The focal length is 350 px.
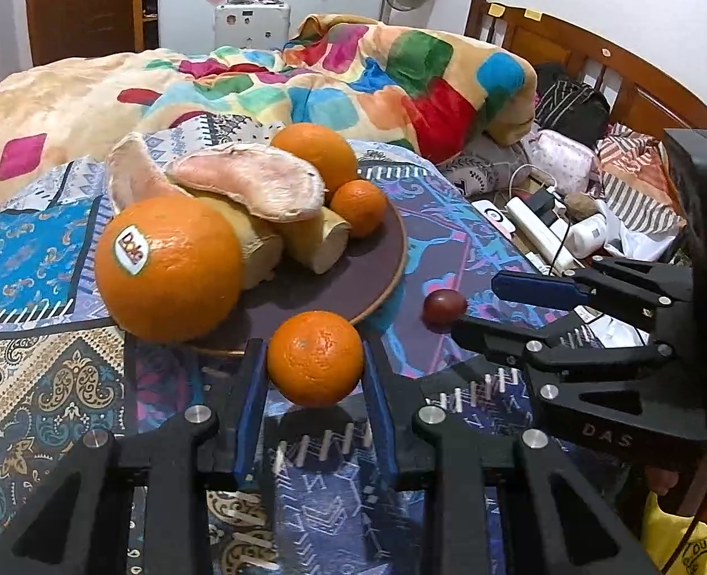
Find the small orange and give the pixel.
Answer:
(316,357)

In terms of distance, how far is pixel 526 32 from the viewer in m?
1.014

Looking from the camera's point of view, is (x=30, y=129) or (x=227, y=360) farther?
(x=30, y=129)

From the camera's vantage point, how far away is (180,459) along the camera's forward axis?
0.193ft

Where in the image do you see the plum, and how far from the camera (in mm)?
(445, 306), 189 mm

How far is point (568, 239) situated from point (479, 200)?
20.4cm

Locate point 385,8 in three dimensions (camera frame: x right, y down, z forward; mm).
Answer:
(232, -1579, 1520)

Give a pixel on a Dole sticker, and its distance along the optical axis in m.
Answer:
(132, 250), 0.104 m

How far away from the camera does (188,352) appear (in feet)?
0.520

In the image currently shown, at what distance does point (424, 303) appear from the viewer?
195 mm

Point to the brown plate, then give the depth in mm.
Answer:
(388,257), 202 mm

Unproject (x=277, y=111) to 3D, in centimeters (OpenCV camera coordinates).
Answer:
(-11.3, -27.0, 47.7)

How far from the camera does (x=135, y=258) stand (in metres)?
0.104

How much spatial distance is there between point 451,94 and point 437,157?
12.5 cm

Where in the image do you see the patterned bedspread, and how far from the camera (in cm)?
[33,378], 12.3 cm

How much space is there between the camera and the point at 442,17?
1.400 metres

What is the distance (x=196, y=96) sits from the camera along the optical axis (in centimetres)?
44.5

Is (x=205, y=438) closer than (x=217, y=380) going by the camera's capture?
Yes

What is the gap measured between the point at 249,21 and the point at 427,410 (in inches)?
69.20

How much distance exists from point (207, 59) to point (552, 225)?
0.963 metres

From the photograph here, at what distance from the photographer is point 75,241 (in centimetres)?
19.6

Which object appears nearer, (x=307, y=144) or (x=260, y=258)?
(x=260, y=258)
